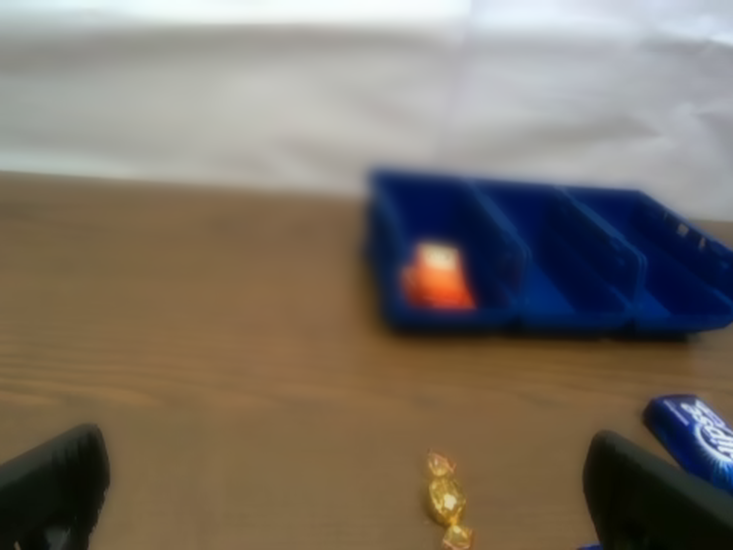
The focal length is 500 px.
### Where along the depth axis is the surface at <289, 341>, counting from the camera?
Roughly 37.3 centimetres

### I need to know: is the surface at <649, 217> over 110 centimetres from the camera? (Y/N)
N

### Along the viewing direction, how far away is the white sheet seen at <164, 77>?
Roughly 52.2 centimetres

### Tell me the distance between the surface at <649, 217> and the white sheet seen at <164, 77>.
Roughly 52.5 centimetres

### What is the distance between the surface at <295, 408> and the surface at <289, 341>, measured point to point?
Roughly 6.7 centimetres

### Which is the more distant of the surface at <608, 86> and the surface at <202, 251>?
The surface at <608, 86>

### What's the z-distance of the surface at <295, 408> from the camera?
Roughly 31.9 centimetres

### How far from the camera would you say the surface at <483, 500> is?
Roughly 28.3 centimetres

